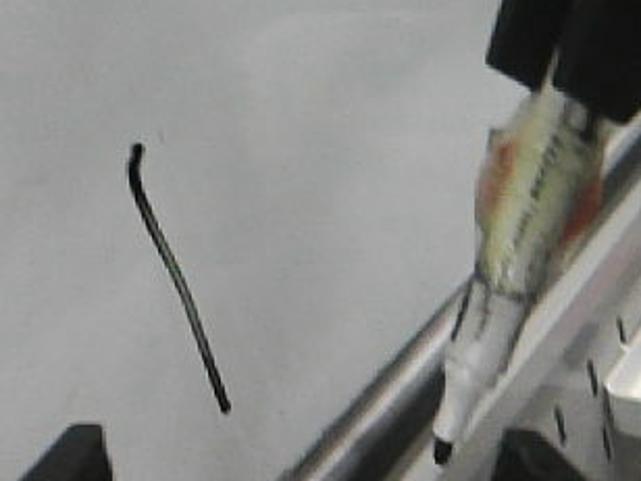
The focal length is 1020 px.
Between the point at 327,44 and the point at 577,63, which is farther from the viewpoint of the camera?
the point at 327,44

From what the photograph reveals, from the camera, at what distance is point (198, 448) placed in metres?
0.302

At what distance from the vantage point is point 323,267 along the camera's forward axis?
34.2 centimetres

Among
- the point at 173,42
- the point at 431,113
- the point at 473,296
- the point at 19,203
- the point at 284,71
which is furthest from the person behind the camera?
the point at 431,113

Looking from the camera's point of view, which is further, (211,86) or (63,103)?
(211,86)

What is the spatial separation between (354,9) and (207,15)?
7.0cm

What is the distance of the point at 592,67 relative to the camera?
201 millimetres

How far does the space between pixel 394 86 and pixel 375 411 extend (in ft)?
0.380

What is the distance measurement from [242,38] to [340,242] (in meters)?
0.079

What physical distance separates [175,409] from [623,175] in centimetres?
33.7

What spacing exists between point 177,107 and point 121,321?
63mm

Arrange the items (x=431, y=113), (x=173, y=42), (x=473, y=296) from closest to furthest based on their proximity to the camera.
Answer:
(x=473, y=296) < (x=173, y=42) < (x=431, y=113)

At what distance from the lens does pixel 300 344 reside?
0.335m

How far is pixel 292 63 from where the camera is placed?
1.071 feet

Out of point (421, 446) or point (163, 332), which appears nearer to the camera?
point (163, 332)

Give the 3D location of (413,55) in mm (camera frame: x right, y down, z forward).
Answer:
(34, -68, 377)

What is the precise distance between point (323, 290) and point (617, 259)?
0.233 metres

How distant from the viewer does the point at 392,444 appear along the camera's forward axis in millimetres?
379

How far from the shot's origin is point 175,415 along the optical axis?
0.294 meters

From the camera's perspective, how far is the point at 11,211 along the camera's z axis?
0.250 m

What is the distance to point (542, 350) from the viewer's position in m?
0.460

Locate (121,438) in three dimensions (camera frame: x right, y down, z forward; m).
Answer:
(-0.054, 0.054, 0.280)

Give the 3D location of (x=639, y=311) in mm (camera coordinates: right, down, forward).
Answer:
(175, 39, 571)
